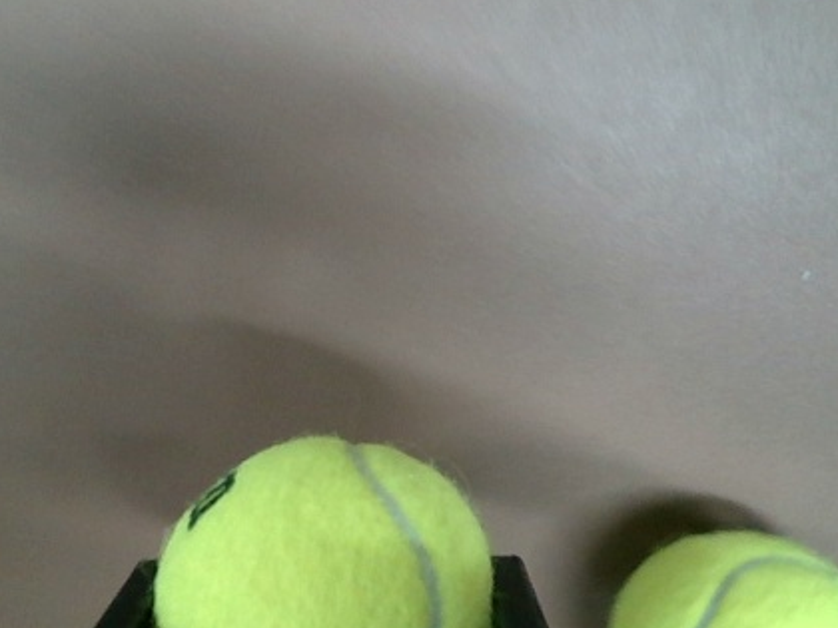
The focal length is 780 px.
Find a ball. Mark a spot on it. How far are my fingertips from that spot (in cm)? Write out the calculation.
Where the fingertips would meet: pixel (331, 593), depth ≈ 16.4 cm
Ball: pixel (326, 577), depth ≈ 11.3 cm
Ahead = object depth − fingertip depth = 11.3 − 16.4 = -5.1 cm
Right of the fingertips ≈ 0.3 cm
Down from the fingertips ≈ -2.1 cm
Total distance = √(ahead² + right² + down²) = √((-5.1)² + 0.3² + (-2.1)²) = 5.5 cm
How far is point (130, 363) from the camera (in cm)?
20.6
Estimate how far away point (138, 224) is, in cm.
19.5
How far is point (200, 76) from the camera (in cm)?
18.5
